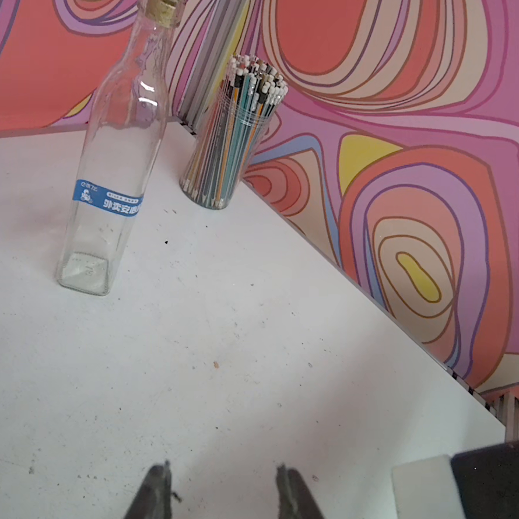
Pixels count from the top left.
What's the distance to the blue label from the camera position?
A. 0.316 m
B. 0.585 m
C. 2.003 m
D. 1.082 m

A. 0.316 m

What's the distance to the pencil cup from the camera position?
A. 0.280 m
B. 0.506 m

B. 0.506 m

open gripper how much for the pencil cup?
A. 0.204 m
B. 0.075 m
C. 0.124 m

B. 0.075 m

